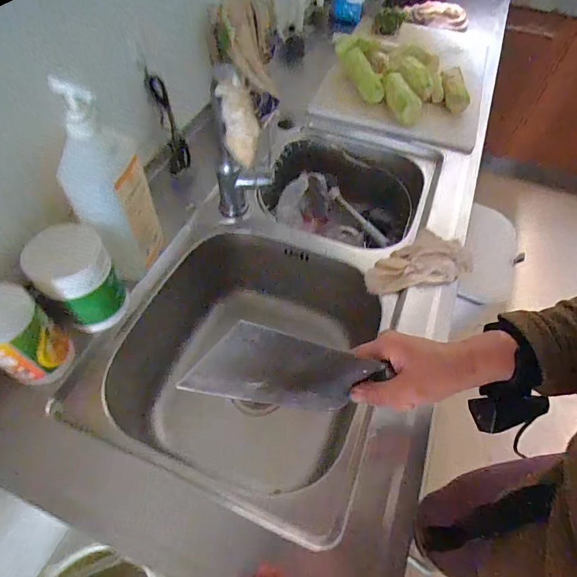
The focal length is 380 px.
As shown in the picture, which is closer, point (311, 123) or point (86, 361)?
point (86, 361)

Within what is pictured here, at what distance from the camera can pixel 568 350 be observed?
33.5 cm

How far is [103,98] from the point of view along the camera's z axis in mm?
591

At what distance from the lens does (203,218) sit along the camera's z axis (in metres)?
0.657

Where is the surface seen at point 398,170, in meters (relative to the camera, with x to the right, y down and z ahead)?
(0.242, -0.259, 0.836)

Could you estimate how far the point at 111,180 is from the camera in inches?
17.31

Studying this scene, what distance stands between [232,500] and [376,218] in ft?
2.128

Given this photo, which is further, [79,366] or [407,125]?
[407,125]

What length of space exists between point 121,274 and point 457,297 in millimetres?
564

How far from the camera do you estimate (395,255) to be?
61.9 cm

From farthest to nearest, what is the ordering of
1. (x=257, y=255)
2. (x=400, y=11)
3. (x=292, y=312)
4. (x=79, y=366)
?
1. (x=400, y=11)
2. (x=292, y=312)
3. (x=257, y=255)
4. (x=79, y=366)

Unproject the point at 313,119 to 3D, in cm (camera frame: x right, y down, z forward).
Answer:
(5.5, -36.8, 83.0)

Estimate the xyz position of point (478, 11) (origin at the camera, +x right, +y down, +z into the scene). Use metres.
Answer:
(0.590, -0.861, 1.183)

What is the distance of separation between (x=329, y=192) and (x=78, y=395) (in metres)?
0.620

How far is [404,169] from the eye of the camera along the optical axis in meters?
0.833

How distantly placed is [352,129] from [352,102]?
0.267ft

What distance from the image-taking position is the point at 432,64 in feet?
2.762

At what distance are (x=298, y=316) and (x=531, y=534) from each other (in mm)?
537

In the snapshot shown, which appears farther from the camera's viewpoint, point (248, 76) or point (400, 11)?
point (400, 11)

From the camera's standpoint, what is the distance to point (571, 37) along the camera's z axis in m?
1.386

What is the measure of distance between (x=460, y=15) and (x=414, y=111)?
0.615 m

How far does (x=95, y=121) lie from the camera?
0.423m

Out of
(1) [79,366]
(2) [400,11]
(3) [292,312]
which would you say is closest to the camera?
(1) [79,366]
